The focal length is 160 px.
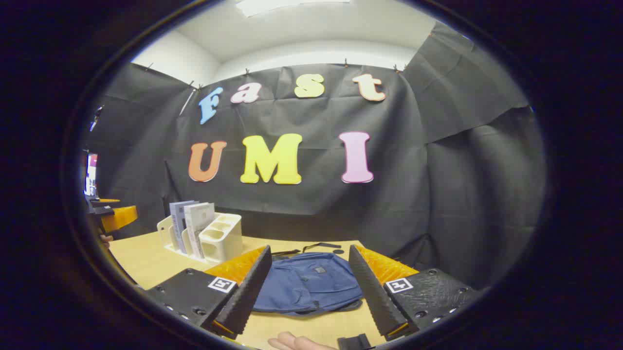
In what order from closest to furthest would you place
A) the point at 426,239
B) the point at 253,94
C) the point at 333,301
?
the point at 333,301 → the point at 426,239 → the point at 253,94

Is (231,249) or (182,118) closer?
(231,249)

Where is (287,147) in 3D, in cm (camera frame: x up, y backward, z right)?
(25.5, -81.6, -10.2)

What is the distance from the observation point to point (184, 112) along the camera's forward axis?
0.88m

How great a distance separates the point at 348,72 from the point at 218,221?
4.104ft

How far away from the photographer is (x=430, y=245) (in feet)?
2.03

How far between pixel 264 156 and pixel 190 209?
516 mm

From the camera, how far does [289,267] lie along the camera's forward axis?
0.43 meters

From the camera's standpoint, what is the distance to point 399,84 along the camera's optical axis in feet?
2.17

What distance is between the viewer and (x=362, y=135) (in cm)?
74.0

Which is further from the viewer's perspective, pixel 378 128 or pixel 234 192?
pixel 234 192

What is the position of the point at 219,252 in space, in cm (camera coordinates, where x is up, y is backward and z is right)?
(-24.1, -44.0, -29.8)

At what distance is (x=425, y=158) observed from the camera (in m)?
0.66

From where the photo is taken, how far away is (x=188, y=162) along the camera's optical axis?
0.87 m

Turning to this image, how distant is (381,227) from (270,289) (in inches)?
26.10

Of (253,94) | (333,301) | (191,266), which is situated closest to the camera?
(333,301)

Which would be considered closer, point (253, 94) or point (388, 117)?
point (388, 117)

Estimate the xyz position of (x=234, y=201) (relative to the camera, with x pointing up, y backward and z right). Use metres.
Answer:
(-0.071, -0.837, -0.412)

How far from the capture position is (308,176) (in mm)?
802

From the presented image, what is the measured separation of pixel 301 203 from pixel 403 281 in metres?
0.74

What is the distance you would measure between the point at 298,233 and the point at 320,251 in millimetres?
175

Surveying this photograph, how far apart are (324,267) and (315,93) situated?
3.353ft

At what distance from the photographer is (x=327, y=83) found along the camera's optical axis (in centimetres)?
80.3
